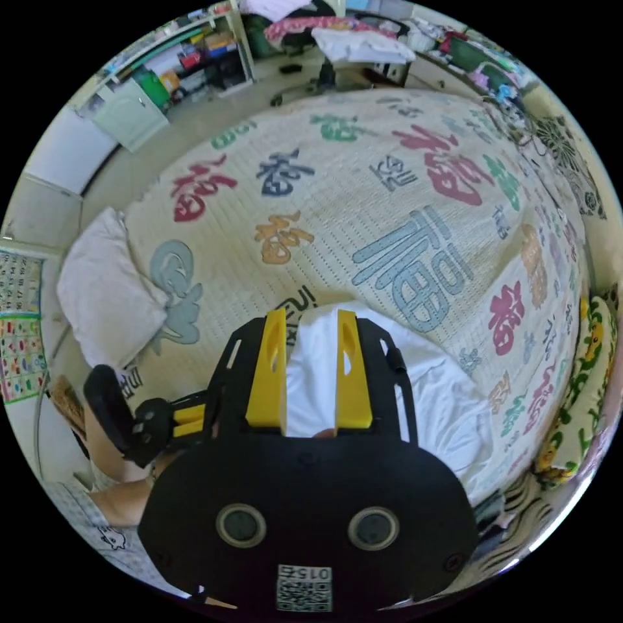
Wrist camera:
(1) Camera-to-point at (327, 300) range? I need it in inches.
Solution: 6.4 in
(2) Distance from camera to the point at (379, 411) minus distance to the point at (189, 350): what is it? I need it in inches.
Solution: -4.2 in
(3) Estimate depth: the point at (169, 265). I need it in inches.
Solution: 6.5 in
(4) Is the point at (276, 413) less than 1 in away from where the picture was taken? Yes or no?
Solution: No
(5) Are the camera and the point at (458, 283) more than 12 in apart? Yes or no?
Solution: No
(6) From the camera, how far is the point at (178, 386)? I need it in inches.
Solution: 6.6 in
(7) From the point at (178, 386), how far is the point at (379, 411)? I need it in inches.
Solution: 8.4 in
